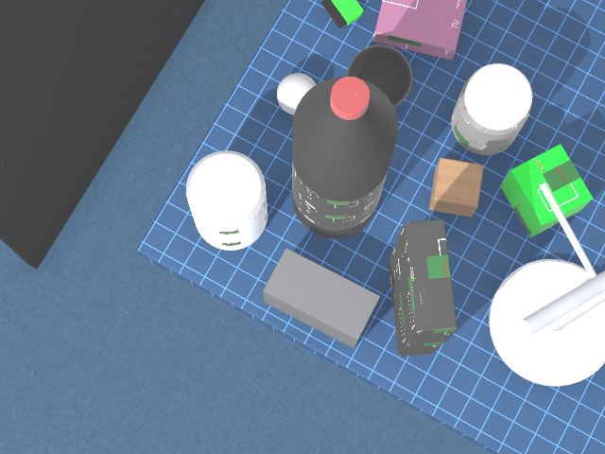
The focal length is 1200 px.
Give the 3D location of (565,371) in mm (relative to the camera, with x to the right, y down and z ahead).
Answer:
(257, 141, 1171)

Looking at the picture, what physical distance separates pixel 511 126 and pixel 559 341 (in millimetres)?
217

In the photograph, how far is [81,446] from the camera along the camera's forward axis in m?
2.000

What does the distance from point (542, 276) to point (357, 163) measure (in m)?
0.308

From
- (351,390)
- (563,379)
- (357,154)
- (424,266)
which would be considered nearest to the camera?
(357,154)

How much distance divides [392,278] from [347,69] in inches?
9.18

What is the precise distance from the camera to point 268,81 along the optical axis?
1250 mm

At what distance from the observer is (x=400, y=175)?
1.228 meters

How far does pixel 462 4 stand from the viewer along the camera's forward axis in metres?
1.242

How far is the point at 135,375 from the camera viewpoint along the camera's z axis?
202.8cm

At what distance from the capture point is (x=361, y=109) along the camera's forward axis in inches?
36.10

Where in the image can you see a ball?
[293,91]

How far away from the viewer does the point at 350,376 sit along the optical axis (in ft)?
6.665

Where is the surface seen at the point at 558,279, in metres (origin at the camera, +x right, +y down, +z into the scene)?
(0.255, 0.052, 1.191)

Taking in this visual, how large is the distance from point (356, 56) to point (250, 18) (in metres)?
1.005

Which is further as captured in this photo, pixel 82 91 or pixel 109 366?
pixel 109 366

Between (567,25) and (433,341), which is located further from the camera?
(567,25)

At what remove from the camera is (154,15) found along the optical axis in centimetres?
195.6

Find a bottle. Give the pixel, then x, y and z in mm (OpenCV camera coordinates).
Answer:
[341, 155], at (32, -58, 967)
